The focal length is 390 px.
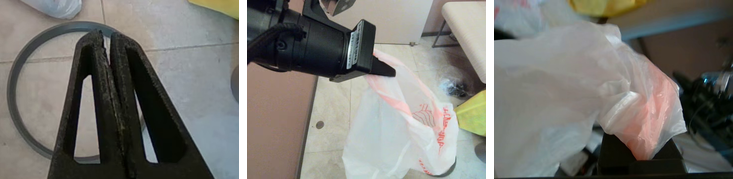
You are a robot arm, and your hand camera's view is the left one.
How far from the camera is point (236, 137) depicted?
722 mm

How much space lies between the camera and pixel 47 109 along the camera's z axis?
26.67 inches

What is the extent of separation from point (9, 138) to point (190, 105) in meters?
0.328

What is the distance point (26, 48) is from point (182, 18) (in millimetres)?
300

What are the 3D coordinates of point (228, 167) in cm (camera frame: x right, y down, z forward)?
(18.8, 13.5, 71.3)

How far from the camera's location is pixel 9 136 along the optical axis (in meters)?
0.660

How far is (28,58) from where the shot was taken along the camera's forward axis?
69.1cm

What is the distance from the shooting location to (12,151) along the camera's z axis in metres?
0.656

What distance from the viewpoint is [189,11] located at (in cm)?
75.0

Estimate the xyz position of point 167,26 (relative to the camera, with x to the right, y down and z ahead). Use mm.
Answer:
(88, -121, 738)

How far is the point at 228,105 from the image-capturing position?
0.729 metres

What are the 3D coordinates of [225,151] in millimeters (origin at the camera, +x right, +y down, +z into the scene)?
(185, 107, 715)

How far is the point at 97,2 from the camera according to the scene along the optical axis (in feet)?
2.389

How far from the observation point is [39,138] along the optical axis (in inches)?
26.24
